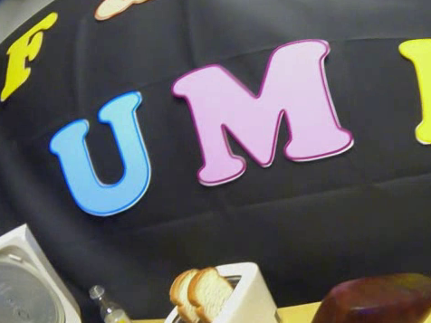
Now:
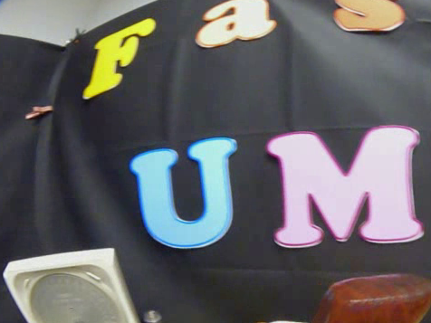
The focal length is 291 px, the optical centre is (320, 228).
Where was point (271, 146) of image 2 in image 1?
[175, 87]
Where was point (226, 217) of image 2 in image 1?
[146, 170]
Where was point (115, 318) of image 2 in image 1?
[47, 297]
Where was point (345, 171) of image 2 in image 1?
[255, 94]
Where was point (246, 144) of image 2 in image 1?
[152, 93]
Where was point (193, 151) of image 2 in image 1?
[103, 114]
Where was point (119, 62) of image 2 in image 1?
[27, 58]
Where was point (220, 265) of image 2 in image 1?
[150, 222]
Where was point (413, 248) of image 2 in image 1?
[347, 160]
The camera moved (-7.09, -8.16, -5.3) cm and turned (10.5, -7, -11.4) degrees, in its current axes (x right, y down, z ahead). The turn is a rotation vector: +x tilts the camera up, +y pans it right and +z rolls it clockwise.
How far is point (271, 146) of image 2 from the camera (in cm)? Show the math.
In image 1: (175, 87)
Lens distortion: too large to triangulate
Depth: about 66.2 cm
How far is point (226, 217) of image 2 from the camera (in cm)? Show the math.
In image 1: (146, 170)
Lens distortion: too large to triangulate
Depth: about 69.6 cm
